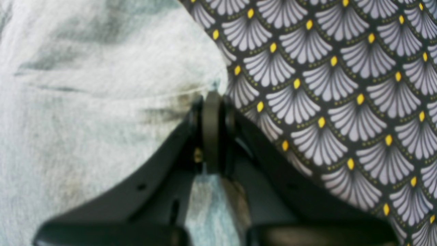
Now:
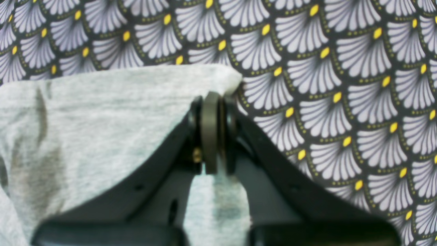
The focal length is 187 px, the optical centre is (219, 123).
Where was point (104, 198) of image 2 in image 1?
on the gripper
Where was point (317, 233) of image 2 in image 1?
on the gripper
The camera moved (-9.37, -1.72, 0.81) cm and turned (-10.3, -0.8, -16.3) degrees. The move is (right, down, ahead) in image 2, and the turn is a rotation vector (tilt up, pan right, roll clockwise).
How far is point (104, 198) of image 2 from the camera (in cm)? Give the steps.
In image 1: it moves with the camera, so can't triangulate
Depth by eye: about 5.3 cm
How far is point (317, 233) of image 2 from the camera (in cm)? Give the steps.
In image 1: it moves with the camera, so can't triangulate
Depth by eye: about 3.9 cm
